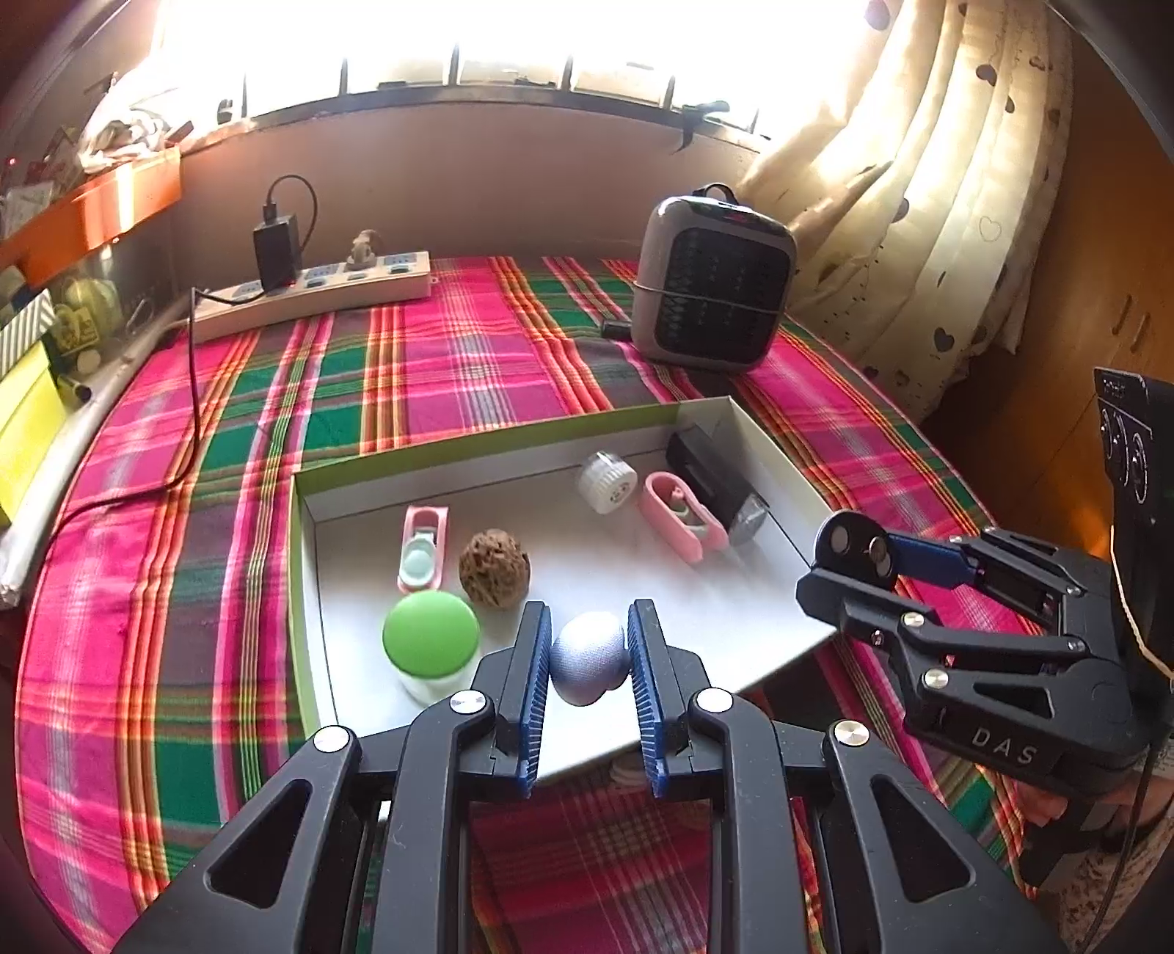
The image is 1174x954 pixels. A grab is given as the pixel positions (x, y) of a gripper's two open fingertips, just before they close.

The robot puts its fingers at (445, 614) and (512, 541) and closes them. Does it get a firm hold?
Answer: No

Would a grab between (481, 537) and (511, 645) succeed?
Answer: No

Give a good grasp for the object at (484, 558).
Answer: [[453, 565], [544, 601]]

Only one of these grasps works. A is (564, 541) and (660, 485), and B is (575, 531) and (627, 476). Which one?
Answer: B

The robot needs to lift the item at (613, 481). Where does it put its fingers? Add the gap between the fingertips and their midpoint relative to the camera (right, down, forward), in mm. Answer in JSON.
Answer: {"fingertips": [[558, 484], [645, 518]], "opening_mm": 47, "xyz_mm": [7, 1, 226]}

